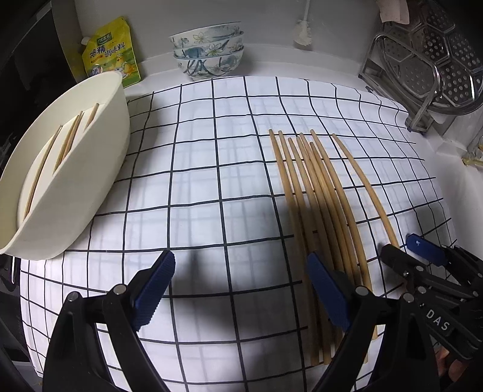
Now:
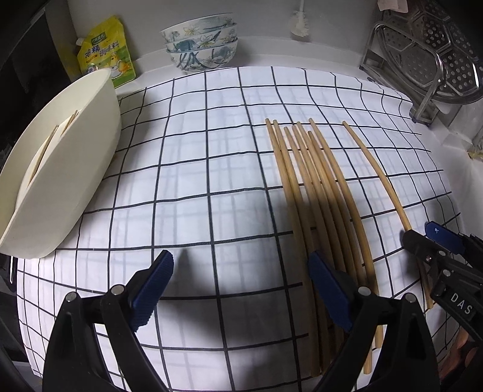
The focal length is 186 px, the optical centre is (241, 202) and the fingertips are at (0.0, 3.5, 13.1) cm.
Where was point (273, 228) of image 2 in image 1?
[279, 232]
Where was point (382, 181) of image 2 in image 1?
[368, 191]
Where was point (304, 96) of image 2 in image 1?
[306, 107]
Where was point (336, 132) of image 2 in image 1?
[335, 143]
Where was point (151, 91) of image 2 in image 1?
[158, 96]
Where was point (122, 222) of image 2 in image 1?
[136, 225]
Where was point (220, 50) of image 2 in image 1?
[228, 58]
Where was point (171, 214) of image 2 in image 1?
[185, 218]
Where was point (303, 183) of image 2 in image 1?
[306, 191]
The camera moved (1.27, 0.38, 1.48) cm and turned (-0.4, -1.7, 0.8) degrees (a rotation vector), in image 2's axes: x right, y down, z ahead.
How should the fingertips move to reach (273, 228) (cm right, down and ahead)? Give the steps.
In image 1: (279, 232)
Lens distortion: small
Corrected for the turn = (279, 232) rotated by (0.4, 1.7, -0.8) degrees = (285, 230)
Disparity in x = 285 - 273 = 12 px
Pixels from centre = 285 - 241 = 44 px
Depth = (focal length * move right - pixels from centre * move ahead) / disparity = (186 * 1.27 - 44 * 1.48) / 12 = (236.22 - 65.12) / 12 = 171.1 / 12 = 14.3 cm
Right of the camera = (x - centre x) * depth / focal length = (273 - 241) * 14.3 / 186 = 2.5 cm
Down from the camera = (y - centre y) * depth / focal length = (228 - 202) * 14.3 / 186 = 2.0 cm
From the fingertips = (right, down, depth) - fingertips = (2.5, 2.0, 14.3) - (0.0, 3.5, 13.1) = (2.5, -1.5, 1.2) cm
If I closed now, would that point be between the fingertips? maybe
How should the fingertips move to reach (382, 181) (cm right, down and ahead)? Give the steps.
In image 1: (368, 191)
Lens distortion: too large to triangulate
Estimated depth ≈ 15.2 cm
Right of the camera ≈ 14.7 cm
Down from the camera ≈ -2.2 cm
From the fingertips = (right, down, depth) - fingertips = (14.7, -2.2, 15.2) - (0.0, 3.5, 13.1) = (14.7, -5.7, 2.1) cm
If I closed now, would that point be between the fingertips? no
